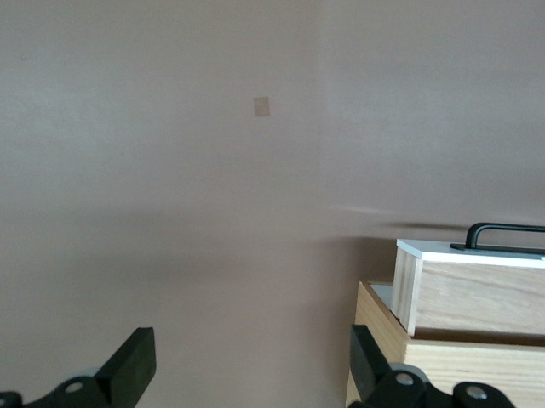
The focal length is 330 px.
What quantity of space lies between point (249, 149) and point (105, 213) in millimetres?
261

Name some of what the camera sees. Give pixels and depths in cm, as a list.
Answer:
- drawer (473, 292): 40.7 cm

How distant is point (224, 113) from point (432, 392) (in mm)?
483

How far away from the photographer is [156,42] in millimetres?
503

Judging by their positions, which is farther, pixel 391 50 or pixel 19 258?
pixel 19 258

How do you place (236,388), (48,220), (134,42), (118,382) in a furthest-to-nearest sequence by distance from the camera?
1. (236,388)
2. (48,220)
3. (134,42)
4. (118,382)

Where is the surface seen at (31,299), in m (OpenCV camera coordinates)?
(-0.417, 0.157, 0.559)

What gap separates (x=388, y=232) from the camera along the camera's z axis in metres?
0.552

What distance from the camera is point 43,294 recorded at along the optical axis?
55.8 centimetres

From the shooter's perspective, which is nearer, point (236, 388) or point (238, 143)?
point (238, 143)

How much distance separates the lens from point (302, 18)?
50.1 centimetres

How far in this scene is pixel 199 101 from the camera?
51.7 cm

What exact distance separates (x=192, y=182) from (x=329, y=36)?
0.314 metres

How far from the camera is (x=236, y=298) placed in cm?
56.4

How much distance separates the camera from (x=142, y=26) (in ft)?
1.640

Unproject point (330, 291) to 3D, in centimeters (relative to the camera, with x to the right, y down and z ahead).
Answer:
(9.5, 14.3, 56.5)

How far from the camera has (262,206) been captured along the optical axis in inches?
21.34

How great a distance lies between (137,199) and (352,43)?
0.422 m
